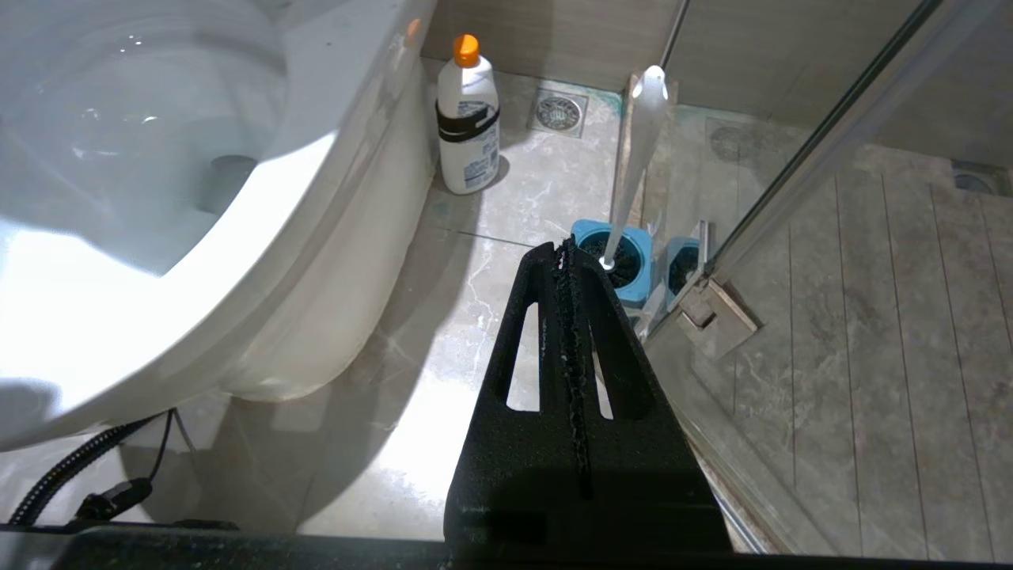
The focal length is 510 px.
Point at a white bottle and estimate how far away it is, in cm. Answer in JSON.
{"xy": [465, 85], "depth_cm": 62.9}
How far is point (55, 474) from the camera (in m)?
0.593
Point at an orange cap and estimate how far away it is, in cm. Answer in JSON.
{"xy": [465, 44], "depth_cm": 60.7}
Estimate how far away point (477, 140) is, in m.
0.697
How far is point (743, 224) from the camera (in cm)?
34.9
